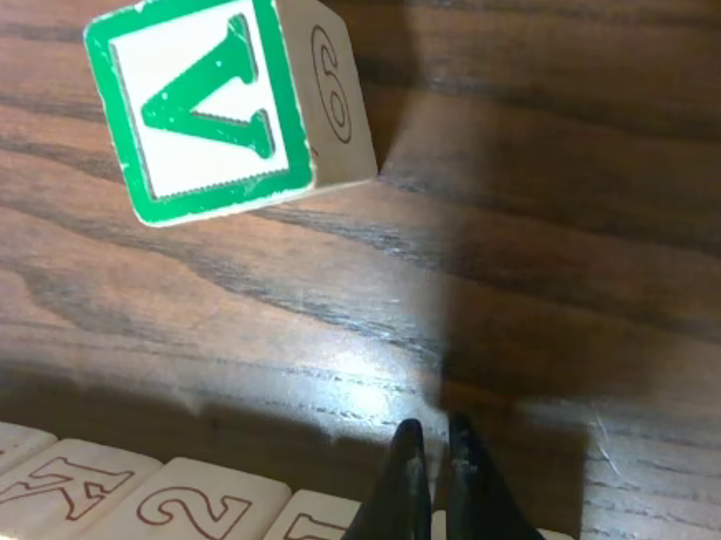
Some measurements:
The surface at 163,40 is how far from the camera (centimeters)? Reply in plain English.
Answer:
From the lens, the surface at 163,40 is about 7.6 cm away.
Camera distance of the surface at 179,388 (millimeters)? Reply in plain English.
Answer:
Along the camera's viewing axis, the surface at 179,388 is 125 mm out.
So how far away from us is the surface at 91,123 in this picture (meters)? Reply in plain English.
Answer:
The estimated depth of the surface at 91,123 from the camera is 0.118 m.
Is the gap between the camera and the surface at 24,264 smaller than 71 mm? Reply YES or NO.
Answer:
NO
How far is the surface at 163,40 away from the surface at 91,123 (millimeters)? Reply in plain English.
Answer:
The 3D distance between the surface at 163,40 and the surface at 91,123 comes to 51 mm.
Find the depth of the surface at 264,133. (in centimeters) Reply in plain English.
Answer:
Measured from the camera, the surface at 264,133 is 7.4 cm away.
